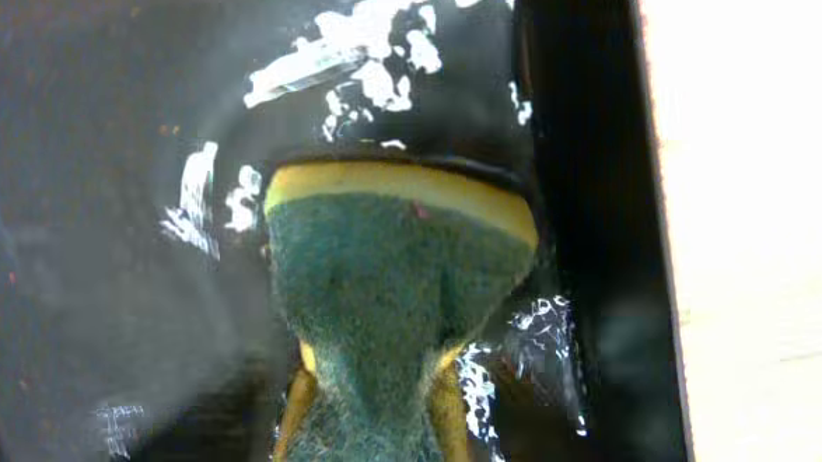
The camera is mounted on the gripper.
| wrist-cam end effector alignment to the sponge at (406, 240) (cm) | 0.7 right and 2.8 up |
| the sponge at (406, 240) depth along approach from the fingertips (cm) | 0.7 |
